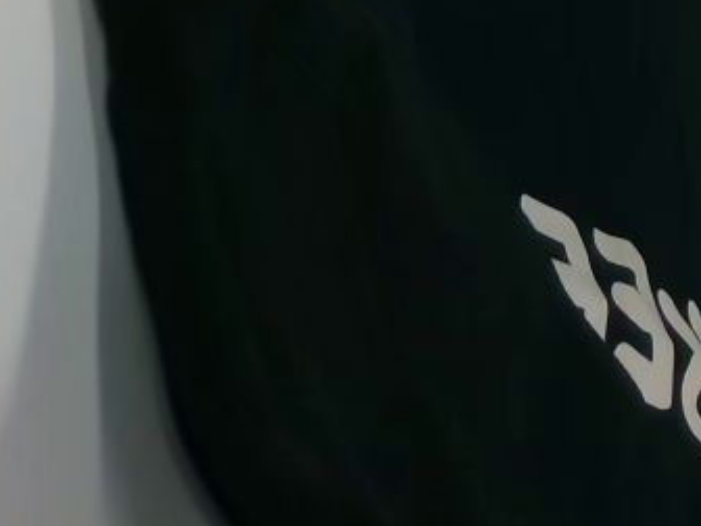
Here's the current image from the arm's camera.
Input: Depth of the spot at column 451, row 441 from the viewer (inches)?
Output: 10.5
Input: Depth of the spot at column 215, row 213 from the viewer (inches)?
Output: 9.0
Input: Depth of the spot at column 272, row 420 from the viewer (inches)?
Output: 8.6
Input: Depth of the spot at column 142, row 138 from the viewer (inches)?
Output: 9.1
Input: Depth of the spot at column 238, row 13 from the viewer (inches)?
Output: 9.7
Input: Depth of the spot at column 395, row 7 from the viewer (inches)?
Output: 12.8
